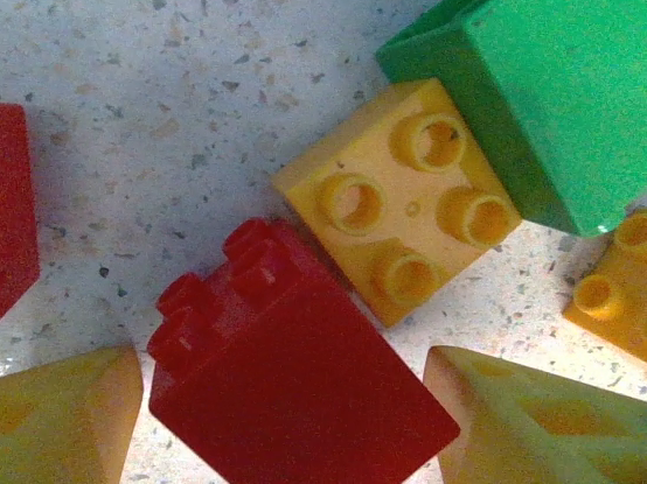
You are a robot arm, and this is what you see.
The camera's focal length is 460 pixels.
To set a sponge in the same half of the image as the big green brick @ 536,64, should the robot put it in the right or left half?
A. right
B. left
A.

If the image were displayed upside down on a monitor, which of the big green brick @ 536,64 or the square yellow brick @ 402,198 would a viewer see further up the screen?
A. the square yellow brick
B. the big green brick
A.

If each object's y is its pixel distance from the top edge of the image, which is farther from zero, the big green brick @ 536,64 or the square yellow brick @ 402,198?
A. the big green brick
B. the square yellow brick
B.

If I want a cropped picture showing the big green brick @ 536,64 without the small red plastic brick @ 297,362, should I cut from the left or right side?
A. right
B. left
B.

